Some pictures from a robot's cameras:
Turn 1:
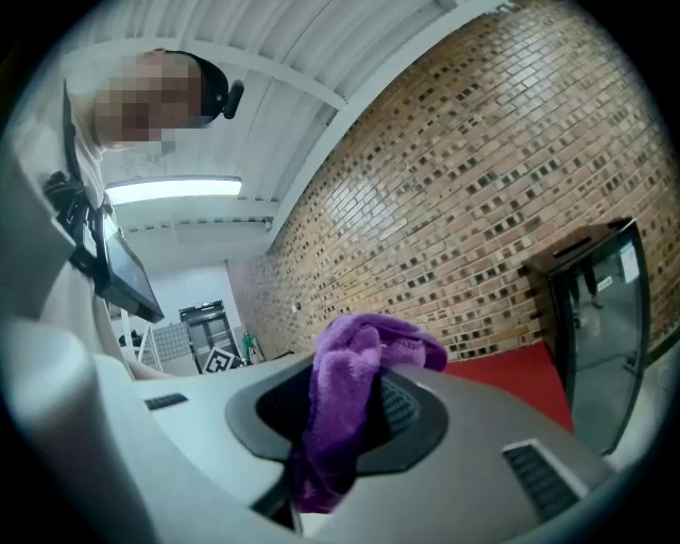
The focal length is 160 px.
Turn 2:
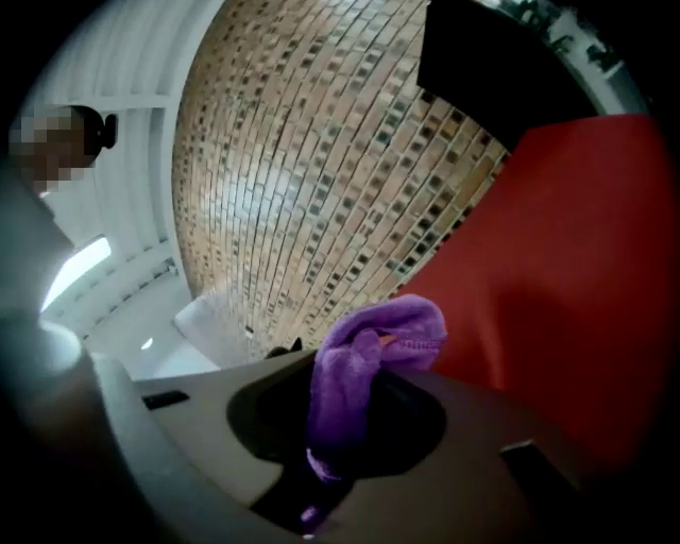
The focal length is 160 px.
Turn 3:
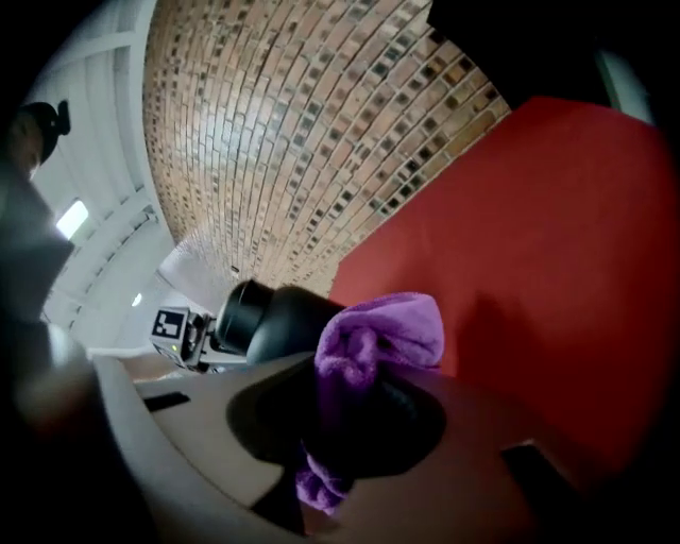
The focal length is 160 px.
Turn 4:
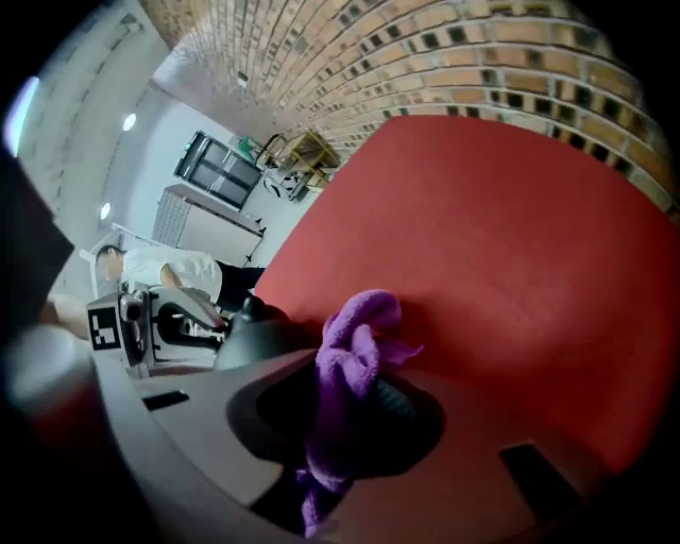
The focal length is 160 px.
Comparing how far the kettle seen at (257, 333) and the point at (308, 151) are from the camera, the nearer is the kettle seen at (257, 333).
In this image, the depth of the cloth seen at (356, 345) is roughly 0.09m.
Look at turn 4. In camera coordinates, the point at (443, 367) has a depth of 0.13m.
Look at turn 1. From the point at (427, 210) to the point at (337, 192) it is 0.77m.
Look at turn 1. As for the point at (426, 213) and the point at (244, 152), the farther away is the point at (244, 152).
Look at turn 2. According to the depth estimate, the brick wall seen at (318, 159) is 0.57m from the camera.
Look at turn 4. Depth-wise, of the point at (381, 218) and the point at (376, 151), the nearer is the point at (381, 218).
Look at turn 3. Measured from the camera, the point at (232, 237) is 1.17m away.
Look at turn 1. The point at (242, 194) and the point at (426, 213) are 2.12m apart.
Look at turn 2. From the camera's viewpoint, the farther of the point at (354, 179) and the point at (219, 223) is the point at (219, 223).
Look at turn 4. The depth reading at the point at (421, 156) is 0.22m.
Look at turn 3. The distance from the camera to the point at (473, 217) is 0.19m.
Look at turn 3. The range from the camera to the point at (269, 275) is 1.49m.
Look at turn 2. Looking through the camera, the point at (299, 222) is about 0.74m away.
